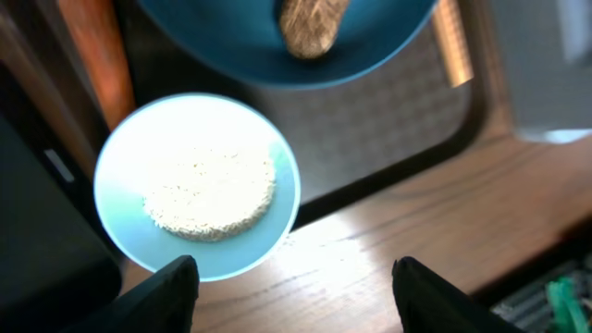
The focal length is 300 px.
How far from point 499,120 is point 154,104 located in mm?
281

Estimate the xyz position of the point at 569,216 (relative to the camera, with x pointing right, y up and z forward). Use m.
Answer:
(0.286, -0.053, 0.313)

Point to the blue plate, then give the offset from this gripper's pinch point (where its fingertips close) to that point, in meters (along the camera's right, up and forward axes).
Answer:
(268, 55), offset (-0.019, 0.110, 0.111)

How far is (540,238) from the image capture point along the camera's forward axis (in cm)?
31.2

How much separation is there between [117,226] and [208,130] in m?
0.083

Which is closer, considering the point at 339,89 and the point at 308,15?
the point at 308,15

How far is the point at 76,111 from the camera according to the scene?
19.7 cm

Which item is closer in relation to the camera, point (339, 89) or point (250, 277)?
point (339, 89)

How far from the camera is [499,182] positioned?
11.26 inches

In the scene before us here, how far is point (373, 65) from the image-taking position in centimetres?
18.4

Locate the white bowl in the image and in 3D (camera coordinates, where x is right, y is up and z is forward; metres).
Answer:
[200,185], at (-0.070, -0.013, 0.215)

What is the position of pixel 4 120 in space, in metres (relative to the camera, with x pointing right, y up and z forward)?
(-0.164, 0.026, 0.165)

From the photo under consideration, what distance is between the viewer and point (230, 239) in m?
0.224

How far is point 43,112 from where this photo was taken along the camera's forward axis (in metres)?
0.194

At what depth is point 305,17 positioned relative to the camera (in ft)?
0.632

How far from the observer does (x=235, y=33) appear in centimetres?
20.3

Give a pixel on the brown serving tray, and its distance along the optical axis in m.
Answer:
(388, 129), 0.246 m

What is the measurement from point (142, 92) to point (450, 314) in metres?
0.214

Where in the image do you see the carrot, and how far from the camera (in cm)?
[92, 55], 17.5 cm

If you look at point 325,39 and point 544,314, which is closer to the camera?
point 325,39

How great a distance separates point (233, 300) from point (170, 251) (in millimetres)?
82
